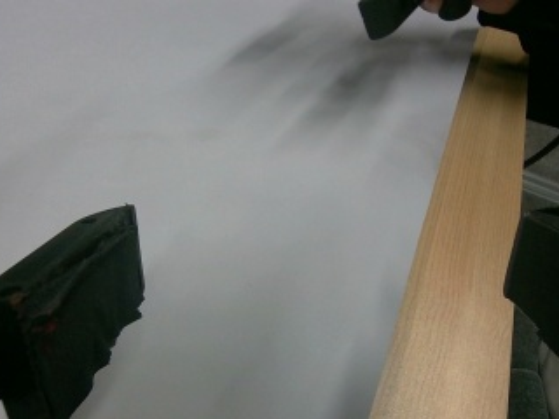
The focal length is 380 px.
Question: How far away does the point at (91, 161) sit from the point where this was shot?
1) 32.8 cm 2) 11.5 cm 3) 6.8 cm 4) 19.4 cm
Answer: 4)

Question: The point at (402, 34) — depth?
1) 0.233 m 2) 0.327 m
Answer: 2)

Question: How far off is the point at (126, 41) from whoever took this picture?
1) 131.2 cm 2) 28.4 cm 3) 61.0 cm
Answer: 2)

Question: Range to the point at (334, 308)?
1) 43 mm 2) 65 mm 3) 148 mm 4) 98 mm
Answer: 3)

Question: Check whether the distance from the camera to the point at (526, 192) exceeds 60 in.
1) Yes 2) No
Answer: 2)

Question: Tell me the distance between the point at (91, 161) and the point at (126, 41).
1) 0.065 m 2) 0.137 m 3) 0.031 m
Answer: 2)

